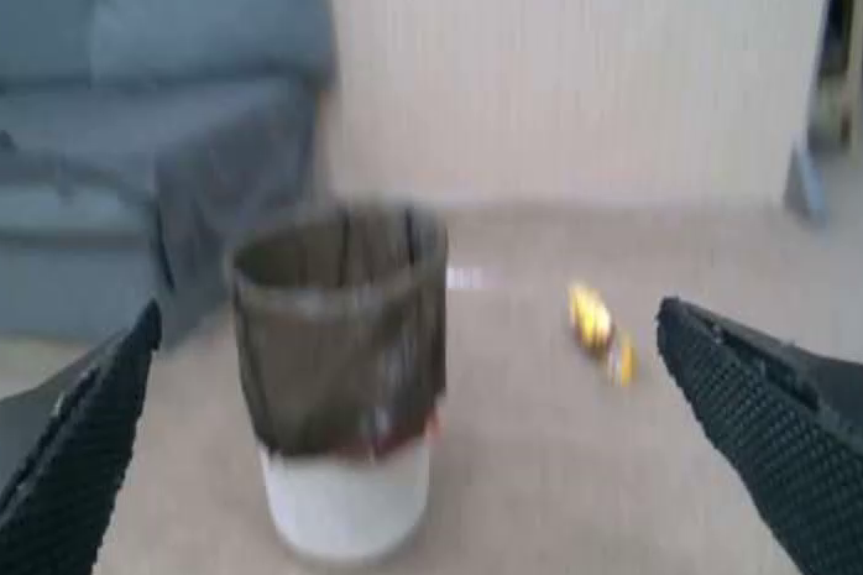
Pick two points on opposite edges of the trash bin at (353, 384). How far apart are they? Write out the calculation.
Actual span ≈ 21.1 cm
Opposite edges: (242, 384), (444, 384)
Apparent span = 444 - 242 = 202 px
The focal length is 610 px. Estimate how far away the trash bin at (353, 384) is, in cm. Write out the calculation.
Distance from the camera = focal length × actual span / apparent span = 610 × 21.1 / 202 = 63.7 cm
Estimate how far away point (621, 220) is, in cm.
149.8
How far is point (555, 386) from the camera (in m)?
0.940
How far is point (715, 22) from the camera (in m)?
1.421
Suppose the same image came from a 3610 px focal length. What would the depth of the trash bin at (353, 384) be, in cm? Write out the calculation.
Distance from the camera = focal length × actual span / apparent span = 3610 × 21.1 / 202 = 377.1 cm
